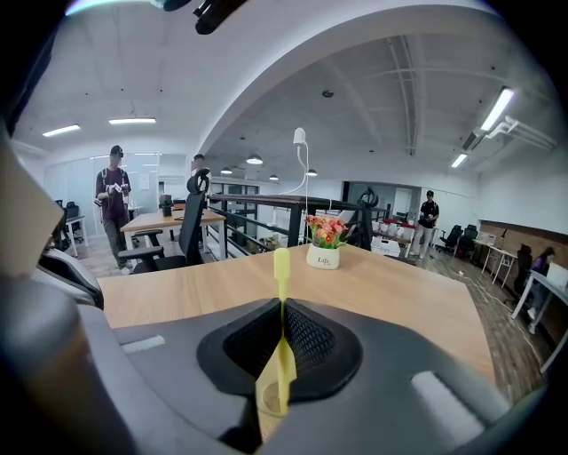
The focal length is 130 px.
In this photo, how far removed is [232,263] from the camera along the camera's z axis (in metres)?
0.458

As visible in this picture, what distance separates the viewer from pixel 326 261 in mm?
453

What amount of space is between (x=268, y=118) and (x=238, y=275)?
4.203m

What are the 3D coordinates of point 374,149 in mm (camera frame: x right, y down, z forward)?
(3308, -3013, 3963)

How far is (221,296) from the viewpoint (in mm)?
292

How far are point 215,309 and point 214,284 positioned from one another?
0.314 ft

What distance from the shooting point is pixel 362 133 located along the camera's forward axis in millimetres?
3377

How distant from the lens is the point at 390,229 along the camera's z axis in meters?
1.288

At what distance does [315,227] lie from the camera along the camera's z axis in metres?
0.495

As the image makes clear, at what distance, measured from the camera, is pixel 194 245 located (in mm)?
772

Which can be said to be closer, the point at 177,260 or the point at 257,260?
the point at 257,260

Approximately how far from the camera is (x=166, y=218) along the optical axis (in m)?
1.114

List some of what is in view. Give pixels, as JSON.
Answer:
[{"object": "toothbrush", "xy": [280, 355]}, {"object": "cup", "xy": [265, 403]}]

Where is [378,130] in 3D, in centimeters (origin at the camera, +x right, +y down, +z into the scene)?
(279.6, -303.7, 297.5)

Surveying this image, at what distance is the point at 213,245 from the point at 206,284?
2.231 metres

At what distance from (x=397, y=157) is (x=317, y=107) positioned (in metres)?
3.315

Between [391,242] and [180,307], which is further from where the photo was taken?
[391,242]

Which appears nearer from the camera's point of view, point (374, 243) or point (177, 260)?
point (177, 260)
